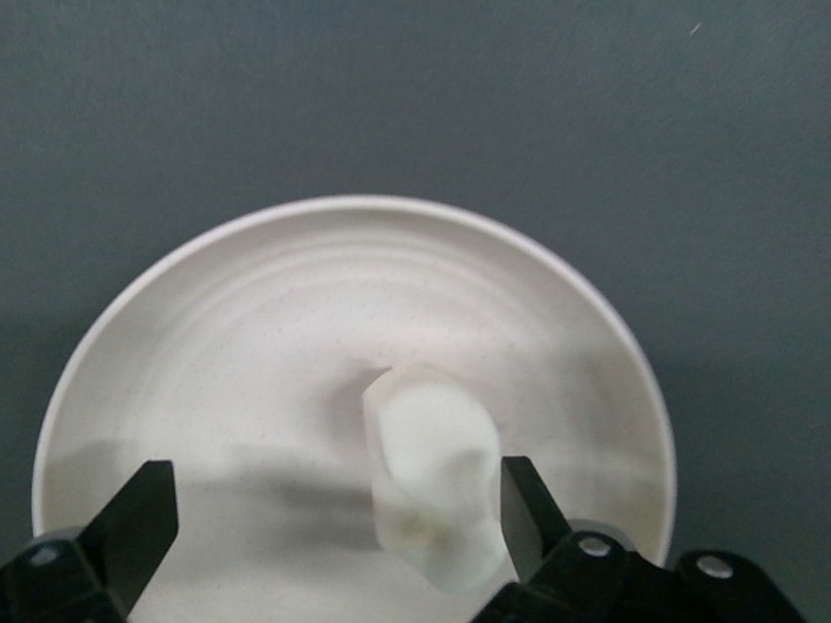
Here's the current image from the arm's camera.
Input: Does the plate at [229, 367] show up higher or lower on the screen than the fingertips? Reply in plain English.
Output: The plate at [229, 367] is higher in the picture.
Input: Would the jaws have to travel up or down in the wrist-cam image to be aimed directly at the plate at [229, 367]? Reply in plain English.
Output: For pointing at the plate at [229, 367], the required shift in the wrist image is up.
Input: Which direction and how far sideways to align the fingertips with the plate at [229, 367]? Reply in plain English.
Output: The off-center distance of the plate at [229, 367] from the gripper centerline is 0.038 metres to the left.
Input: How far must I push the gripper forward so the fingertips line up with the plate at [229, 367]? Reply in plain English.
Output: The forward distance from the fingertips along the tool axis to the plate at [229, 367] is 0.025 metres.
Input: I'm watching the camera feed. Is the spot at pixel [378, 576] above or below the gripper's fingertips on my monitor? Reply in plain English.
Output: The spot at pixel [378, 576] appears below the gripper's fingertips in the picture.
